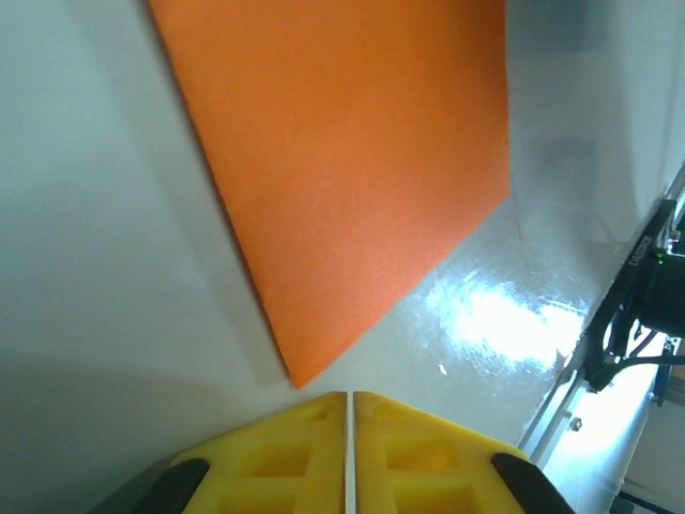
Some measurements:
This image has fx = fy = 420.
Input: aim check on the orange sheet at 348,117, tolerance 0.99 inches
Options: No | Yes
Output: No
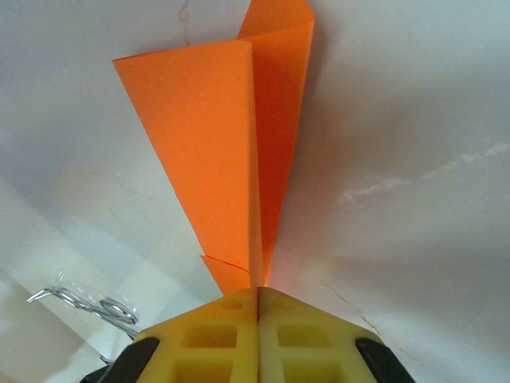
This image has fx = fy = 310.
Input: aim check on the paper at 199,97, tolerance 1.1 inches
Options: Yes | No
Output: No
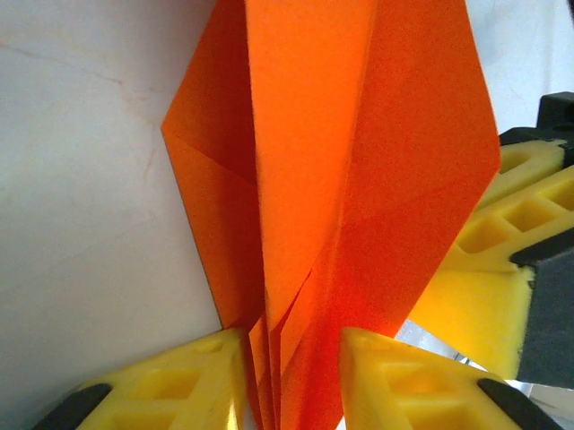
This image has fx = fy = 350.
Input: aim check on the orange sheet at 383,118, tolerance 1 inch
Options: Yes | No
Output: No
